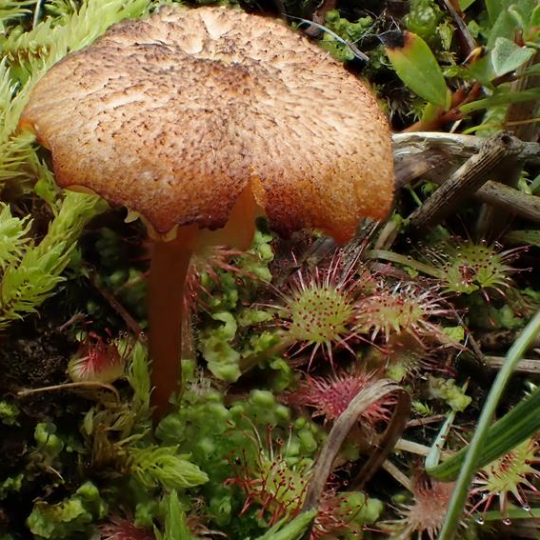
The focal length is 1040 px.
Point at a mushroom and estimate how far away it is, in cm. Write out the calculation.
Location: (212, 144)
Endpoints: (21, 123), (391, 157)
Size in pixels = √((391 - 21)² + (157 - 123)²) = 372 px
True size ≈ 3.0 cm
Distance = focal length × true size / size in pixels = 1040 × 3.0 / 372 = 8.4 cm
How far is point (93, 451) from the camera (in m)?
0.10
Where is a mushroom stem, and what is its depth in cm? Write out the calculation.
Location: (169, 313)
Endpoints: (157, 418), (180, 229)
Size in pixels = √((180 - 157)² + (418 - 229)²) = 190 px
True size ≈ 1.8 cm
Distance = focal length × true size / size in pixels = 1040 × 1.8 / 190 = 9.9 cm
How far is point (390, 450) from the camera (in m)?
0.10
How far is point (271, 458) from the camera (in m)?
0.10
